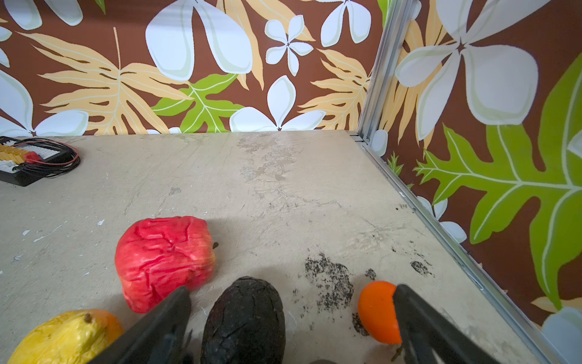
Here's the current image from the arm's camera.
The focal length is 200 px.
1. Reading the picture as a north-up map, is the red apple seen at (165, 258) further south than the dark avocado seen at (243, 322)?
no
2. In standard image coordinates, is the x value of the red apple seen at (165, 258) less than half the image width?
yes
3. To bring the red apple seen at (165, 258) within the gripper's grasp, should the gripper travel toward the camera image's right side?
no
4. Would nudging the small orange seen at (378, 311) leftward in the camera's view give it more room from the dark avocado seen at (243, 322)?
no
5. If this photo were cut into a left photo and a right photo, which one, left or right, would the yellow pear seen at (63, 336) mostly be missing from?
right
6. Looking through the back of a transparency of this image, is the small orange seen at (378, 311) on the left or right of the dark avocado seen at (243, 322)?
left
